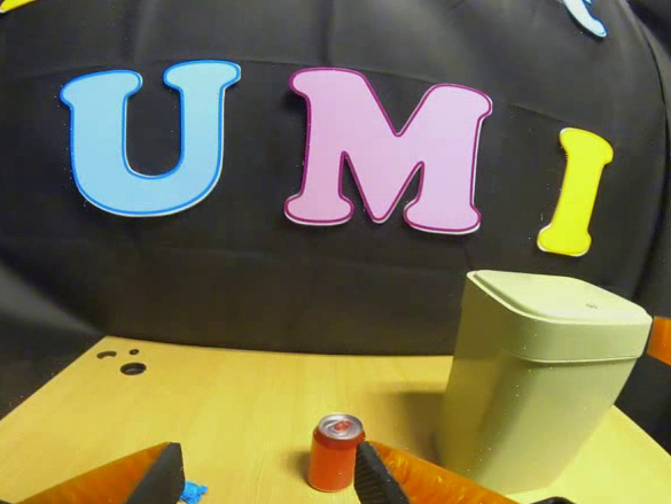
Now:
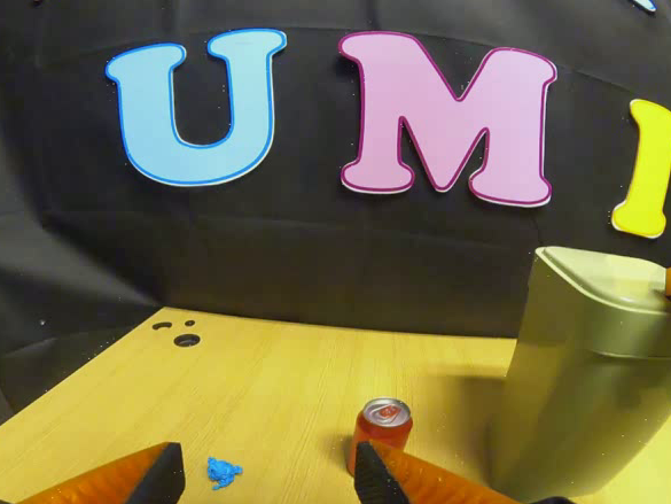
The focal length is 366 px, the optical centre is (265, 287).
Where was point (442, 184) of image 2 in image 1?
[378, 215]
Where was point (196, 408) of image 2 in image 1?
[153, 430]
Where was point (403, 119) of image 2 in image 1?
[345, 154]
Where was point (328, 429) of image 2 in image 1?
[284, 446]
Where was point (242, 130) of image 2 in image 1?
[191, 162]
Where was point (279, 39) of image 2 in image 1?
[233, 72]
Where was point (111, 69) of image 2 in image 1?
[66, 93]
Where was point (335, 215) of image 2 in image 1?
[276, 245]
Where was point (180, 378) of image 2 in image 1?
[133, 403]
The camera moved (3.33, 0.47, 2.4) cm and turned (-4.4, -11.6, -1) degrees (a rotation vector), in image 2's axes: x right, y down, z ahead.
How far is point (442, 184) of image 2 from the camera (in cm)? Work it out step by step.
Same point in image 1: (378, 215)
Lens distortion: too large to triangulate
Depth by eye ≈ 51.5 cm
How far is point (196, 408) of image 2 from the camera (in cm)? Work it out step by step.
Same point in image 1: (153, 430)
Lens distortion: too large to triangulate
Depth by eye ≈ 52.9 cm
